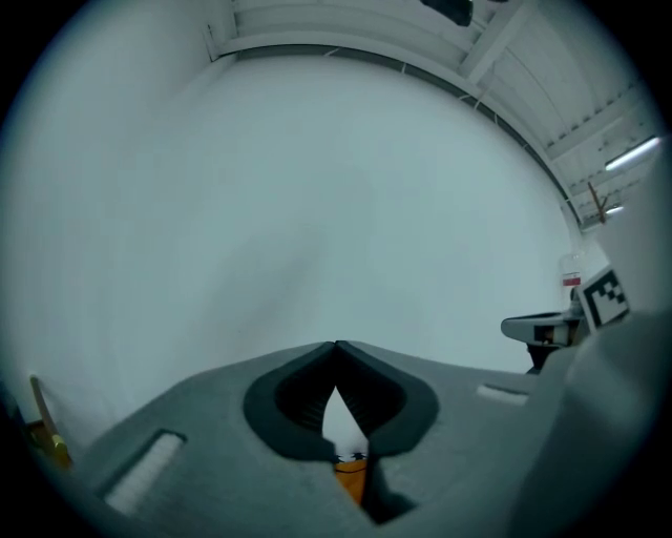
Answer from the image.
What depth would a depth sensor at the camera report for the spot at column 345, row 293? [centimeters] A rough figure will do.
roughly 37 cm
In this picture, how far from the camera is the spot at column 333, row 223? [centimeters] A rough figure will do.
roughly 40 cm
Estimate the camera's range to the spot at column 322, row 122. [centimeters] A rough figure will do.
roughly 46 cm
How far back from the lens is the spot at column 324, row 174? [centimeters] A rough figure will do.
roughly 42 cm
